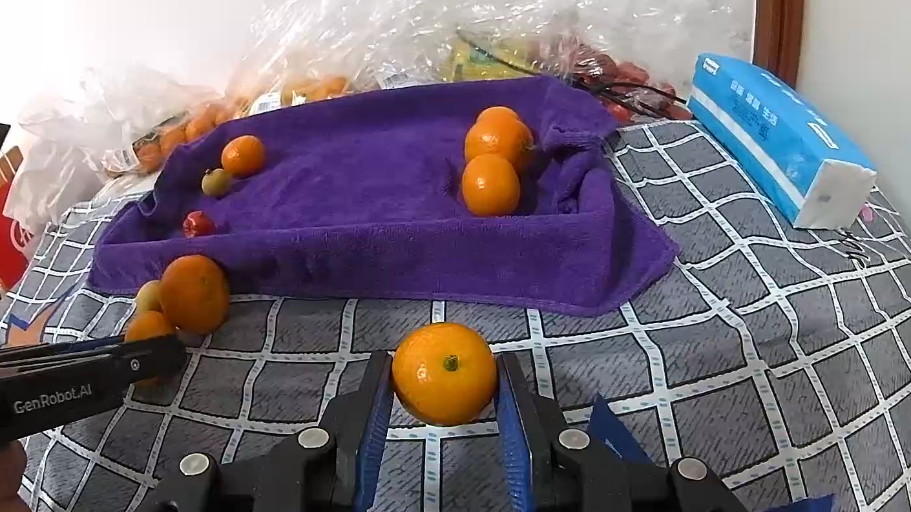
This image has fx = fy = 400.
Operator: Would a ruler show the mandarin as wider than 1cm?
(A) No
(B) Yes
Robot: B
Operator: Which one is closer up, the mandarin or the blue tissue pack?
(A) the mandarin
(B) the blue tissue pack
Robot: A
